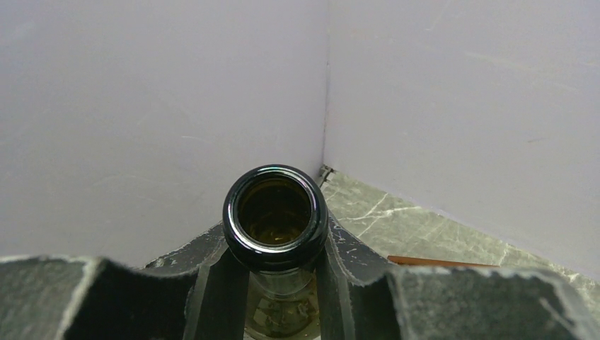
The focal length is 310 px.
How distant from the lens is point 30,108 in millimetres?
166

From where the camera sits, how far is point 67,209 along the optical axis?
0.673ft

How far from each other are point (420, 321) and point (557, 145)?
1.617 feet

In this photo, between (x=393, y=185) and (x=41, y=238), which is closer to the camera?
(x=41, y=238)

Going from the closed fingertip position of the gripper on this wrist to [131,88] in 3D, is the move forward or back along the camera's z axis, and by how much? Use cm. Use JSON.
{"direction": "forward", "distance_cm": 6.4}

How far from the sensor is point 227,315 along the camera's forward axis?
0.259 feet

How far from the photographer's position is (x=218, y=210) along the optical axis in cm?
37.3

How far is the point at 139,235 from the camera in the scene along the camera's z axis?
0.273m

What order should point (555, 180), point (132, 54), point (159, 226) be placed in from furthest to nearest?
point (555, 180), point (159, 226), point (132, 54)

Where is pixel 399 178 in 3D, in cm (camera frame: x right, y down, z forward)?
(19.4, 1.2, 59.0)

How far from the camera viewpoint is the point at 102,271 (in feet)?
0.111

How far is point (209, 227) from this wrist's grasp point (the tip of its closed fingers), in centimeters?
24.7

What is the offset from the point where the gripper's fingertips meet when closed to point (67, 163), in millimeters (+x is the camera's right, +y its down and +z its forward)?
(-143, -23, 45)

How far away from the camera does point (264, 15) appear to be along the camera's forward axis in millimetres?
310

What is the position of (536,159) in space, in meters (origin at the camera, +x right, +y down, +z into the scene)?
(0.333, -0.017, 0.424)

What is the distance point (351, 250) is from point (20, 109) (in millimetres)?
189

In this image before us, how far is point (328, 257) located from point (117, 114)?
0.646 feet

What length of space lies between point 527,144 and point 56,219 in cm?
52.8

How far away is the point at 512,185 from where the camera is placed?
472 mm

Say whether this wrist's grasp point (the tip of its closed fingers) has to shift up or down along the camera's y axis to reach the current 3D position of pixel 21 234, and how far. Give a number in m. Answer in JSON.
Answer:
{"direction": "down", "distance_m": 0.021}

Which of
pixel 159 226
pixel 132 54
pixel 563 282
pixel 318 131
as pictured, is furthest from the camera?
pixel 318 131

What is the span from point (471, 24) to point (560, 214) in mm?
324

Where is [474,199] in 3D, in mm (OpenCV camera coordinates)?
(305, 48, 527)

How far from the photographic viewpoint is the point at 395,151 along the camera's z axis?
553mm

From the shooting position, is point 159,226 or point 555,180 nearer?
point 159,226

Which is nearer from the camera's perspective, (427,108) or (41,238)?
(41,238)

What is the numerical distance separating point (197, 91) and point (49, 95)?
0.377ft
